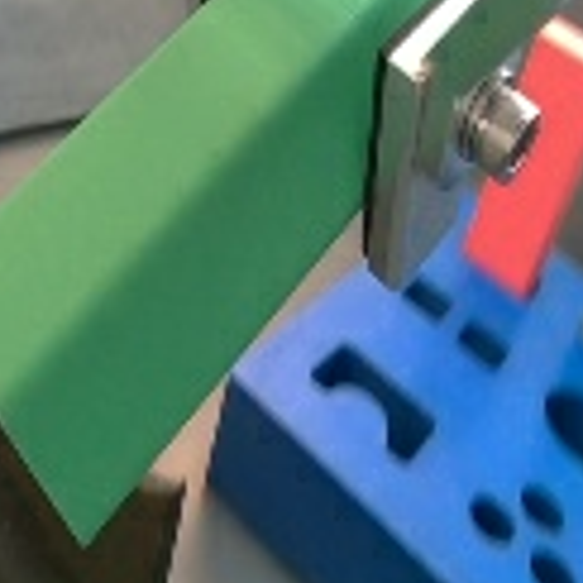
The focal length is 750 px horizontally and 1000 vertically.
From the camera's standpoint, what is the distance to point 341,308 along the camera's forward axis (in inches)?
13.93

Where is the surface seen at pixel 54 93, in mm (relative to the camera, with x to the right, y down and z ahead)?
(-153, -96, 478)

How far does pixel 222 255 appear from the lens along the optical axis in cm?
13.0

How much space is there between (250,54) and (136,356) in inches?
1.77

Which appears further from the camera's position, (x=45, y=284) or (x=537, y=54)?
(x=537, y=54)

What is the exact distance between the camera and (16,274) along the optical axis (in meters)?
0.116

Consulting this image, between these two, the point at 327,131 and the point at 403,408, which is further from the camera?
the point at 403,408

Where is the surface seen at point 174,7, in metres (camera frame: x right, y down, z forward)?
(-0.088, -0.160, 0.557)

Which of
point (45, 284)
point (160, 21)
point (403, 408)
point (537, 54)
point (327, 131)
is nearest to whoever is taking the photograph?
point (45, 284)

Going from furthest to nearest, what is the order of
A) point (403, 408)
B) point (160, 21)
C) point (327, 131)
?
point (160, 21)
point (403, 408)
point (327, 131)

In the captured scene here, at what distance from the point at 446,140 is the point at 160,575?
0.159 metres

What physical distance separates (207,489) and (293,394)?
5.6cm

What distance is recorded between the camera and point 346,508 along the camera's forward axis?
0.284 m

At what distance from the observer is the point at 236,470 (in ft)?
1.038

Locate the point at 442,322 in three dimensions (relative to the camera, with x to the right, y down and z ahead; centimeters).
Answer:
(7.4, 1.1, 37.0)

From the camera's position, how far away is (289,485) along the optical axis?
0.300m

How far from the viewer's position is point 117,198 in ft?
0.399

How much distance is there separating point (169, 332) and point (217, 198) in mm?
19

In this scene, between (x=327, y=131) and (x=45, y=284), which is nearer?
(x=45, y=284)

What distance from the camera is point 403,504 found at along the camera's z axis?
283mm

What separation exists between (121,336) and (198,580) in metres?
0.197

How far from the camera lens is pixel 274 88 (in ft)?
0.424

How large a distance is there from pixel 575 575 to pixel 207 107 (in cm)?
22.5
